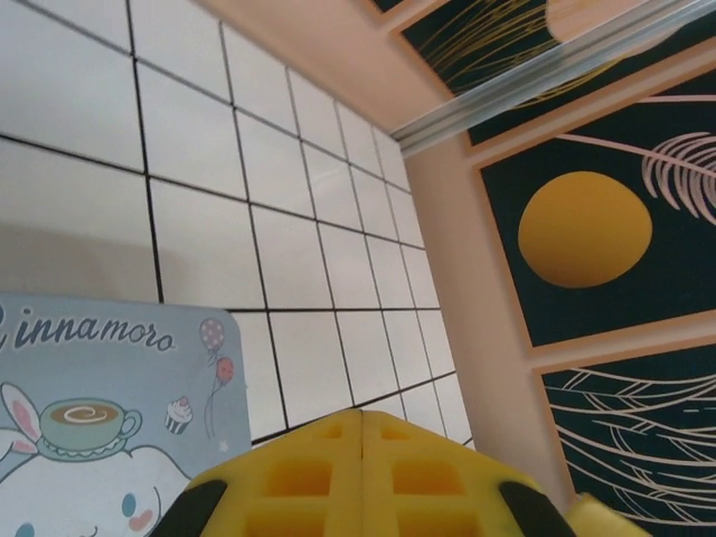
What depth does the camera see the surface at column 702, row 106 at, in inches? Answer in JSON. -> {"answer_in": 23.2}
Given the surface at column 27, row 356 and the surface at column 78, row 229, return the one farther from the camera. Answer in JSON. -> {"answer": "surface at column 78, row 229"}
What depth would a depth sensor at the camera report for the surface at column 464, row 75, in inches? Answer in JSON. -> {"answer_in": 27.1}
Find the distance between the surface at column 583, row 90 and the camera. Report lengths in inches. Answer in JSON. -> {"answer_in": 26.5}
How far is the surface at column 461, row 430 from where the picture was taken, in inches? Answer in JSON. -> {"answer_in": 25.1}
Find the depth of the surface at column 360, row 106. Report lengths in inches. Answer in JSON. -> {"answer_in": 26.5}
